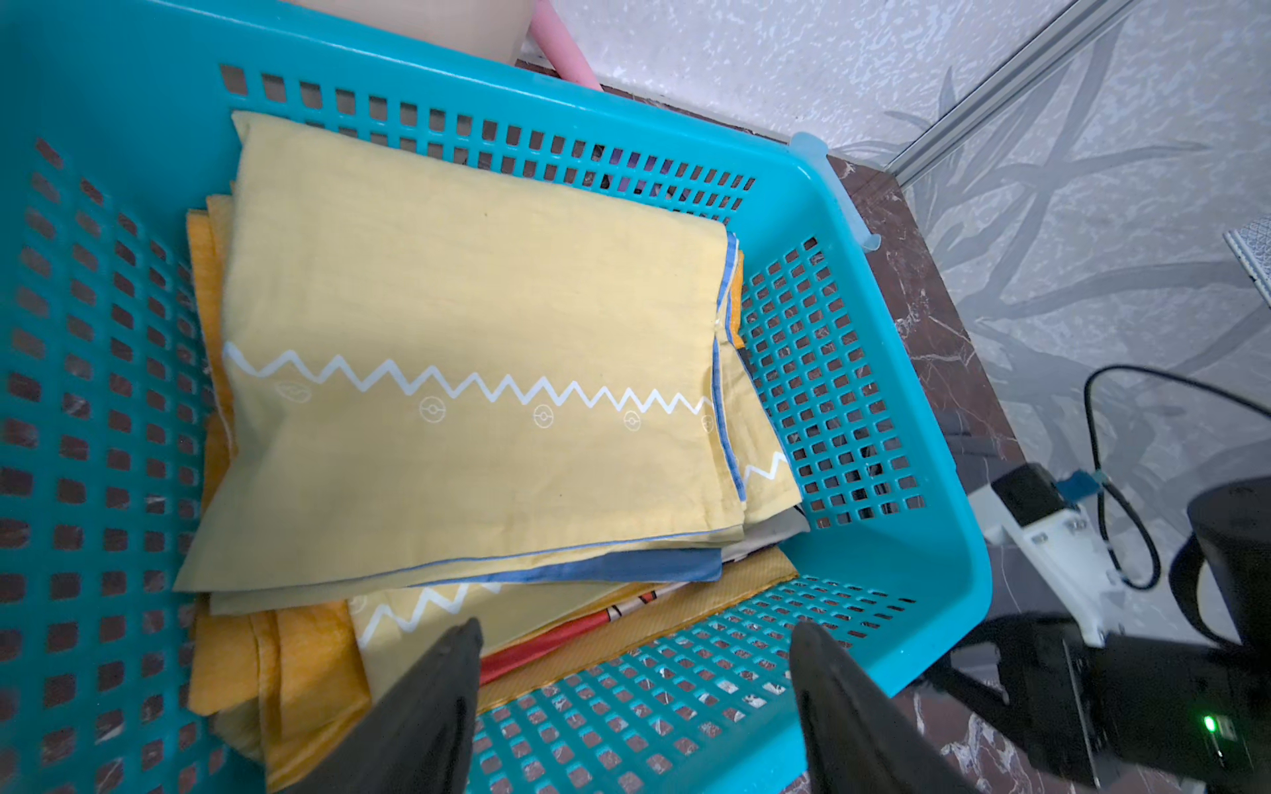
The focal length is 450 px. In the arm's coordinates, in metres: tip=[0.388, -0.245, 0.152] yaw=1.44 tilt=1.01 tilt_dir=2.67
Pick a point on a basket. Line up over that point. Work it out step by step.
Basket: at (126, 78)
Spot straight below the gripper: (504, 636)
Error right in the image ≈ -0.152 m
Error up in the image ≈ 0.147 m
Image right, in the arm's axes = (cos(yaw), sin(yaw)) = (cos(1.44), sin(1.44)) = (0.130, 0.991)
Image up, in the arm's axes = (-sin(yaw), cos(yaw)) = (-0.991, 0.130)
Move = error right × image right + error up × image up = -0.152 × (0.130, 0.991) + 0.147 × (-0.991, 0.130) = (-0.165, -0.132) m
New position = tip + move = (0.388, -0.245) + (-0.165, -0.132) = (0.223, -0.377) m
Length of the move = √((-0.165)² + (-0.132)²) = 0.211 m
Lined up before moving (within 0.02 m)? 0.211 ≥ 0.02, so no
